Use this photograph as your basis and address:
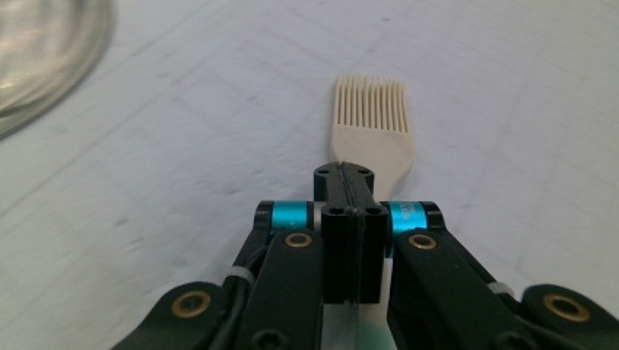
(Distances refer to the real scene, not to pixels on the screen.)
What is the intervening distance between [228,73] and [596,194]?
161 mm

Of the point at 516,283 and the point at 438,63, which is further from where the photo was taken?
the point at 438,63

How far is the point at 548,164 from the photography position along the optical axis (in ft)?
0.435

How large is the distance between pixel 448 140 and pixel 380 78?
0.138 ft

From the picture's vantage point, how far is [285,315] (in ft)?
0.164

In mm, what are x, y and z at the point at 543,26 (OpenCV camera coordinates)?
(132, -84, 178)

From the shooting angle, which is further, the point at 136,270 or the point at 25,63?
the point at 25,63

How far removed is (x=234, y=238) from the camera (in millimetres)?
106

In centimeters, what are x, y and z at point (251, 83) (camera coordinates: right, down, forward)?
(-2.5, -4.0, 13.8)

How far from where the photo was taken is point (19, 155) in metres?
0.112

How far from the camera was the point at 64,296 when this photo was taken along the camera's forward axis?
0.093 metres

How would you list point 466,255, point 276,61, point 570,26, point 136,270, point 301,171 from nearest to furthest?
point 466,255, point 136,270, point 301,171, point 276,61, point 570,26

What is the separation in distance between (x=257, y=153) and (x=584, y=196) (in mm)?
132

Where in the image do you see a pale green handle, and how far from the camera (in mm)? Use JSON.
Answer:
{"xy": [370, 124], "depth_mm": 127}

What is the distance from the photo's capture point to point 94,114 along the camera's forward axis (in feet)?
0.404

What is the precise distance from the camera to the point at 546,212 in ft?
0.399

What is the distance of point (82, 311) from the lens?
9.2 centimetres

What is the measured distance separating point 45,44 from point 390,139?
14.7 centimetres
